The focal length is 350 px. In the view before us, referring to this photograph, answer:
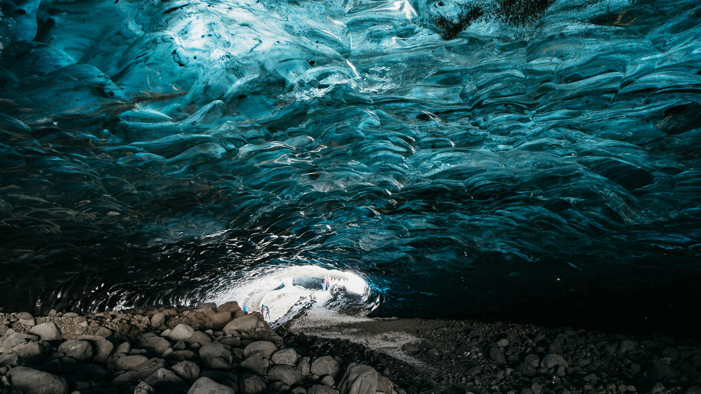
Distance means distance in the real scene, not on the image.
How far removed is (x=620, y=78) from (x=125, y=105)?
4.25 meters

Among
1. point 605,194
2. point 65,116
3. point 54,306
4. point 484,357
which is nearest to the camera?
point 65,116

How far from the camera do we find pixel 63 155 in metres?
3.62

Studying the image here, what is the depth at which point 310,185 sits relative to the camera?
490 centimetres

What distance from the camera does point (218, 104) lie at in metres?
3.26

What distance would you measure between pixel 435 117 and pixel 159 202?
154 inches

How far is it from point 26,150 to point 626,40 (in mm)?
5375

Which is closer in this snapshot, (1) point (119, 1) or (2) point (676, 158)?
(1) point (119, 1)

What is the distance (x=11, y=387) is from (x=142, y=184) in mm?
2297

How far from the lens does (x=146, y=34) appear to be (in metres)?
2.73

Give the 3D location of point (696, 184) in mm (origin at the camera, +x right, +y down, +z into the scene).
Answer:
(4096, -145, 4172)

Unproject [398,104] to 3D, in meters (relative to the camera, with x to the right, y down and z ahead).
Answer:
(0.47, -0.92, 3.50)

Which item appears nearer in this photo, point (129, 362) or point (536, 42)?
point (536, 42)

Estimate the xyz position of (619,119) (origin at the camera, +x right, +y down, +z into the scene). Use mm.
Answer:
(2605, -752, 3410)

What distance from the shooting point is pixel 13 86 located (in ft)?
8.84

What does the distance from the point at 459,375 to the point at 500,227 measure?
3313mm

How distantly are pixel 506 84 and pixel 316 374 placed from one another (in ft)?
14.5

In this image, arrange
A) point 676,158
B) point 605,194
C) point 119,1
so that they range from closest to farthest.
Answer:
point 119,1 → point 676,158 → point 605,194

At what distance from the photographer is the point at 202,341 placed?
5.80 metres

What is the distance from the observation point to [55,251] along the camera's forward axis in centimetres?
580

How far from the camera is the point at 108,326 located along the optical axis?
6352 millimetres

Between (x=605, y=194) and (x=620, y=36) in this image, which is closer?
(x=620, y=36)

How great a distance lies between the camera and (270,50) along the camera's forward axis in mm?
2984
